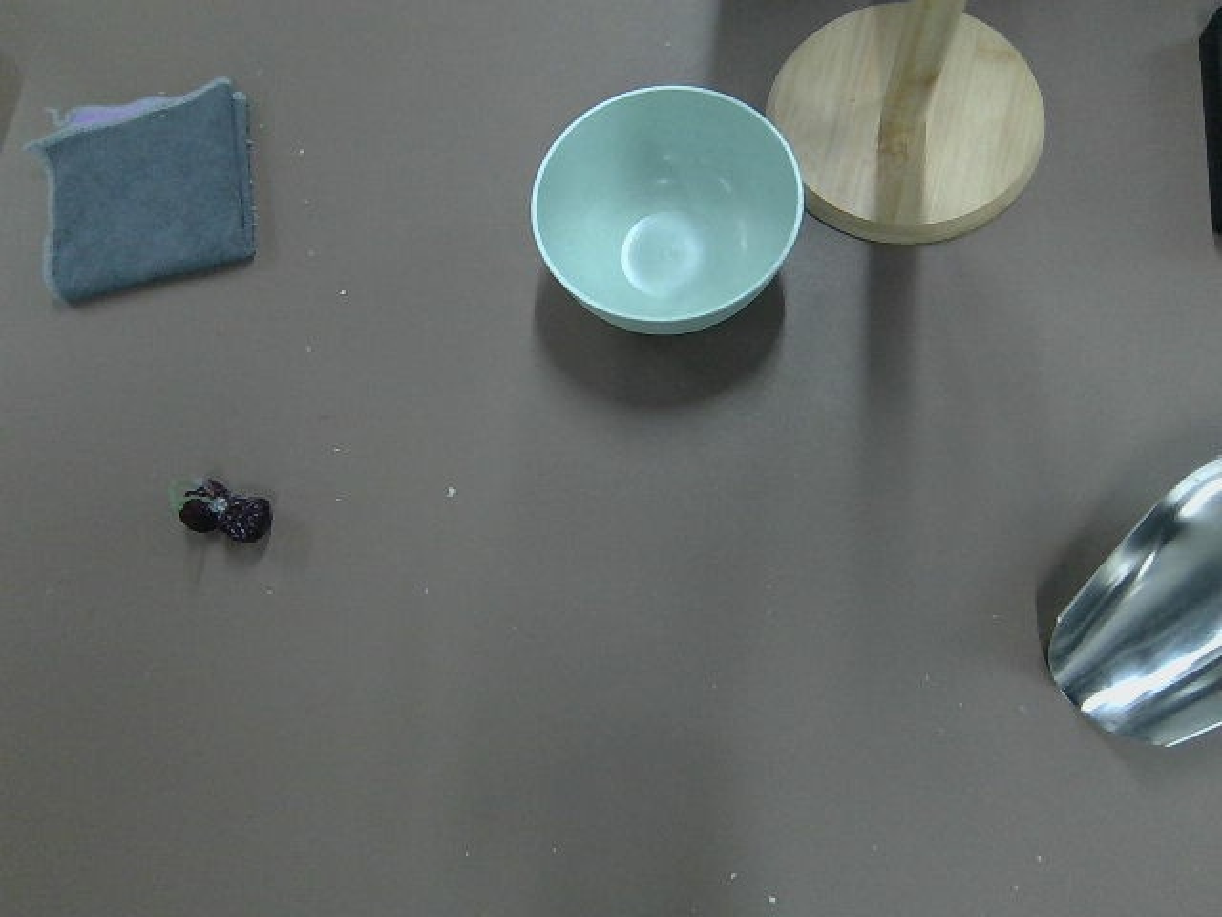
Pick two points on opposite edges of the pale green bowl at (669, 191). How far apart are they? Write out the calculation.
True span ≈ 13.0 cm
Opposite edges: (576, 298), (758, 115)
Apparent span = sqrt((758 - 576)^2 + (298 - 115)^2) = 258 px
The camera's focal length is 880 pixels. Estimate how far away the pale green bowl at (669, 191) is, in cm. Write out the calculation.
Distance from the camera = focal length * true span / apparent span = 880 * 13.0 / 258 = 44.3 cm
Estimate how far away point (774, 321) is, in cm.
47.2
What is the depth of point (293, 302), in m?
0.51
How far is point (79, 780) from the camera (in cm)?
44.1
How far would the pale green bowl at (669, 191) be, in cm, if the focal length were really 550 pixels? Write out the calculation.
Distance from the camera = focal length * true span / apparent span = 550 * 13.0 / 258 = 27.7 cm
